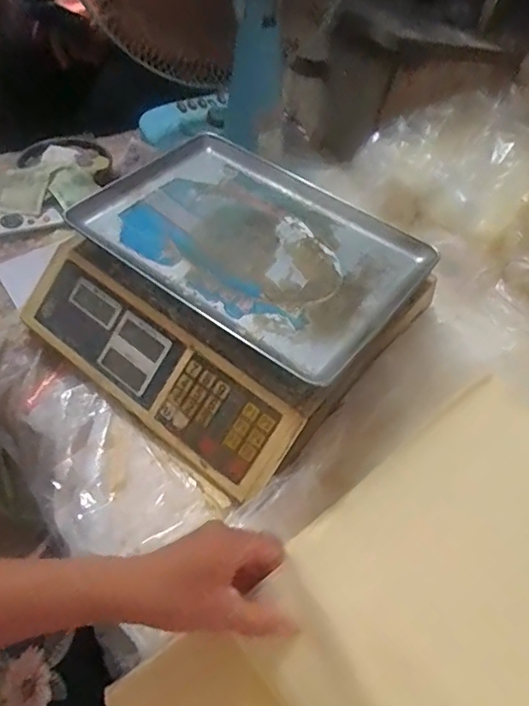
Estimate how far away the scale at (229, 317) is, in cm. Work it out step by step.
Endpoints: (70, 207), (321, 424)
True size ≈ 36.0 cm
Size in the image = sqrt((321 - 70)^2 + (424 - 207)^2) = 332 px
Focal length ≈ 550 px
Depth = focal length * true size / size in the image = 550 * 36.0 / 332 = 59.6 cm
